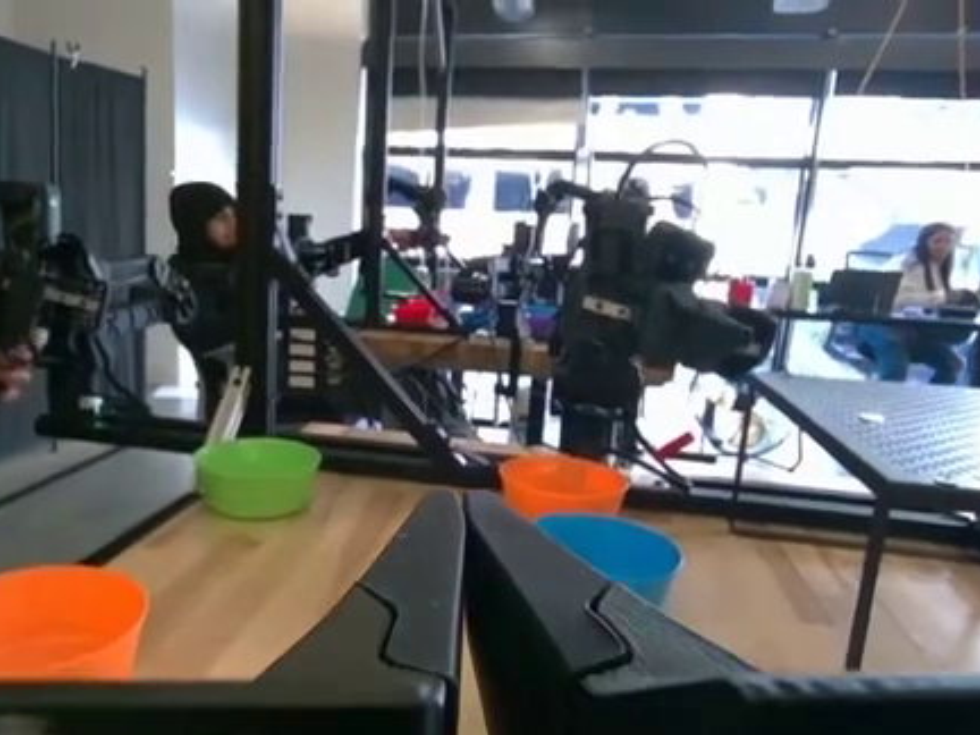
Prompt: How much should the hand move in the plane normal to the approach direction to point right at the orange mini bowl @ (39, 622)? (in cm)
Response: left 23.1 cm; down 22.1 cm

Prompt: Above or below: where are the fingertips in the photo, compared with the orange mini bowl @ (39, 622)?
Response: above

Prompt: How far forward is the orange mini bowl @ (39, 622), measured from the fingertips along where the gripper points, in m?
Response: 0.268 m

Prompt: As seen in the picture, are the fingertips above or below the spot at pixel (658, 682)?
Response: above

